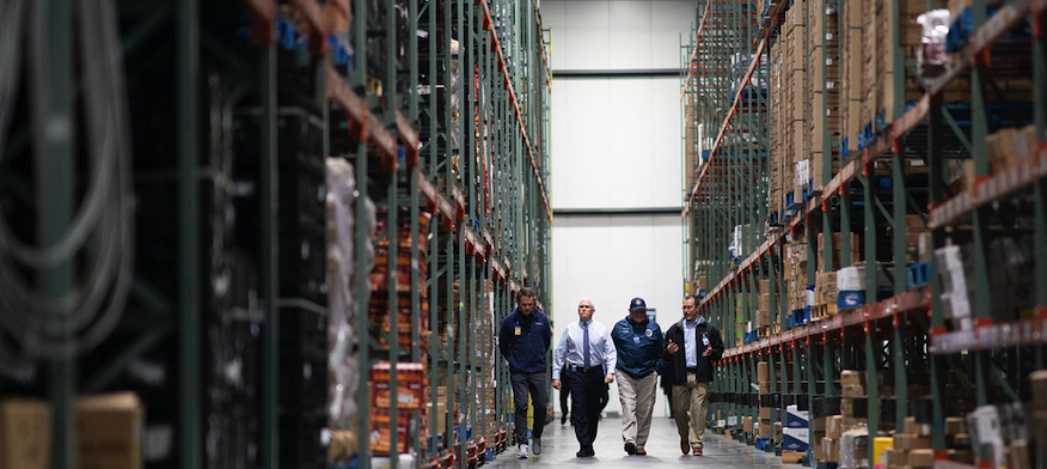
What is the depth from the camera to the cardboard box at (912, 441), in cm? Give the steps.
Edges: (893, 441), (931, 441)
Real size across the line of sight ~ 24.7 cm
Apparent size = 931 - 893 = 38 px
Focal length ~ 2370 px
Distance = focal length * real size / apparent size = 2370 * 24.7 / 38 = 1540.5 cm
